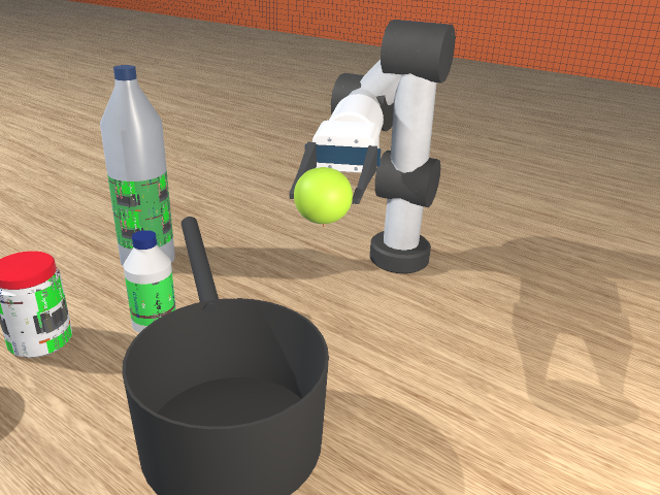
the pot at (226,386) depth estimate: 68.7 cm
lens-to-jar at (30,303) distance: 68.3 cm
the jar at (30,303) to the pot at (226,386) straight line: 25.4 cm
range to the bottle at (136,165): 83.6 cm
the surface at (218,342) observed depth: 67.5 cm
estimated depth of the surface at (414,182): 87.8 cm
